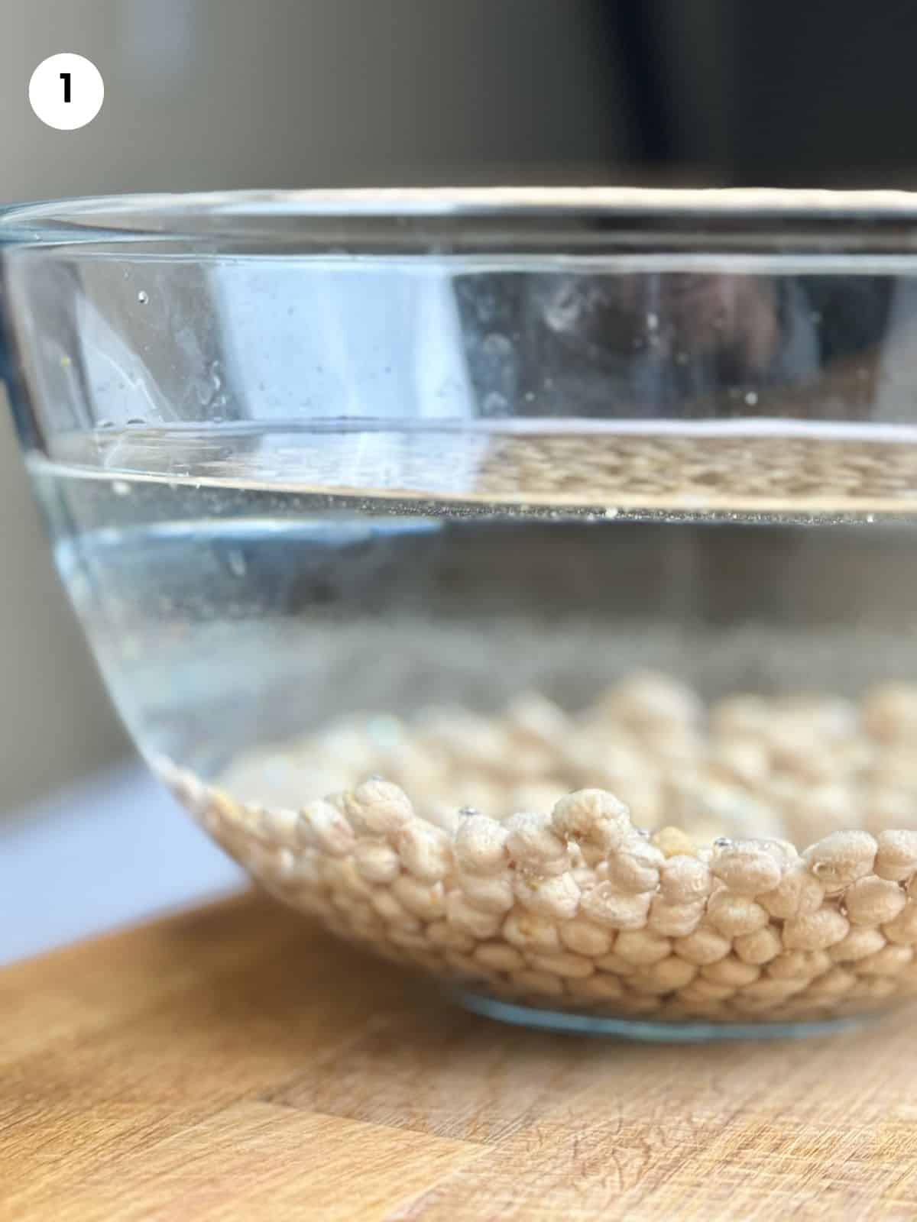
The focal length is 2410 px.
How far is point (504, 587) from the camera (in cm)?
54.6
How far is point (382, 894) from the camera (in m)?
0.425
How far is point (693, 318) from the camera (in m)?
0.482
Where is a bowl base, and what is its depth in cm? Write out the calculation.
Pixel: (649, 1026)
Edges: (458, 1001), (862, 1023)
Size in pixels = √((862 - 458)² + (1023 - 1001)²) = 405 px
Actual size ≈ 7.5 cm
Depth = focal length × actual size / size in pixels = 2410 × 7.5 / 405 = 44.6 cm
